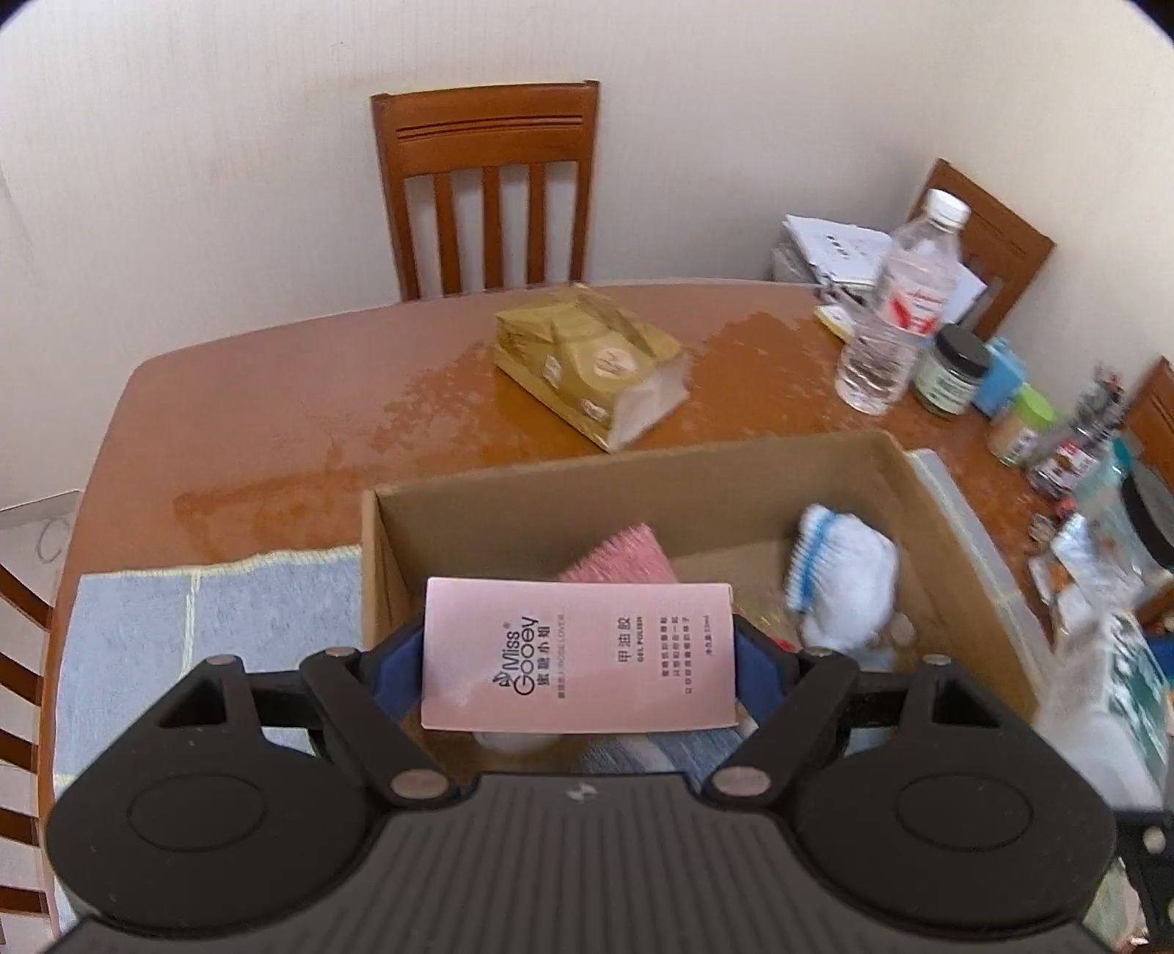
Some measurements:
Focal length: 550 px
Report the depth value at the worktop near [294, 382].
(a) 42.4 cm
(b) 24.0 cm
(a)
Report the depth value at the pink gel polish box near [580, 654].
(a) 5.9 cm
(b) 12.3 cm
(b)
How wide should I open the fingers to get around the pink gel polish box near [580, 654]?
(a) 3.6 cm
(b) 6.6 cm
(a)
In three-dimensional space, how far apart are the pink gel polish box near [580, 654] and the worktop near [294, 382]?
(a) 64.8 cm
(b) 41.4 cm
(b)
